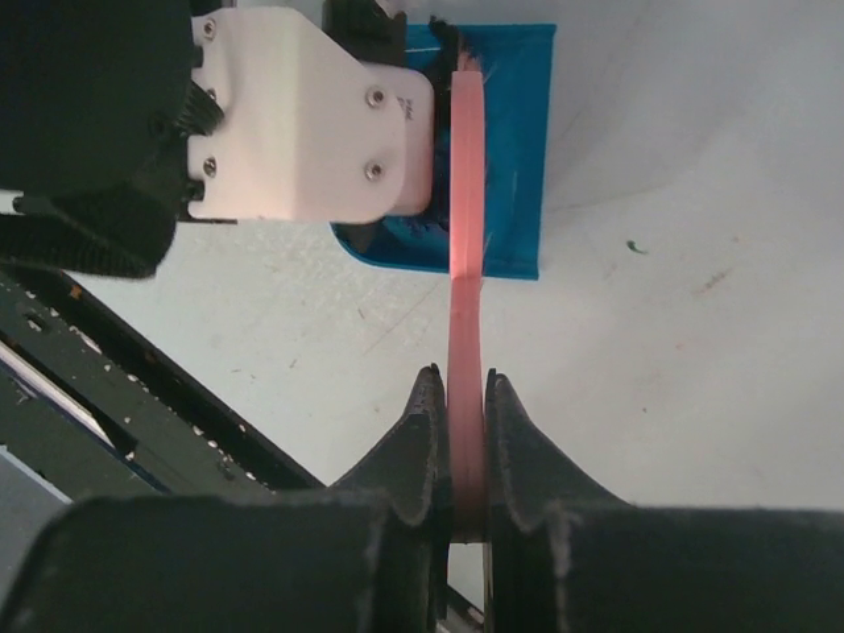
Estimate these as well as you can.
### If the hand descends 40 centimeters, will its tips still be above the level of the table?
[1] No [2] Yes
1

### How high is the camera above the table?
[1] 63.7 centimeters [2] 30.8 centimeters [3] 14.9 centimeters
2

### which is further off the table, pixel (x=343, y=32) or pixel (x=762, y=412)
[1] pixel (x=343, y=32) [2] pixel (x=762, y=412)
1

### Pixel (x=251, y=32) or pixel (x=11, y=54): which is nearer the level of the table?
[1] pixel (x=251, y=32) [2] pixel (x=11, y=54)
1

